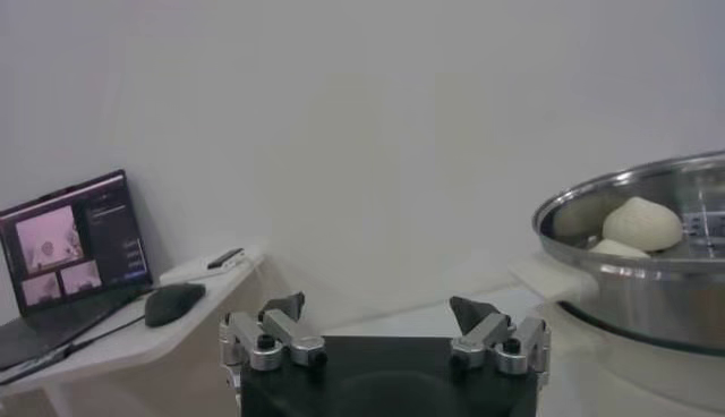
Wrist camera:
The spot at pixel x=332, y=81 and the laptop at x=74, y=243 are 66 cm apart.
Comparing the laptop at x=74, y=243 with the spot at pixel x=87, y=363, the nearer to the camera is the spot at pixel x=87, y=363.
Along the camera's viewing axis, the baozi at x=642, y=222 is 42 cm out.
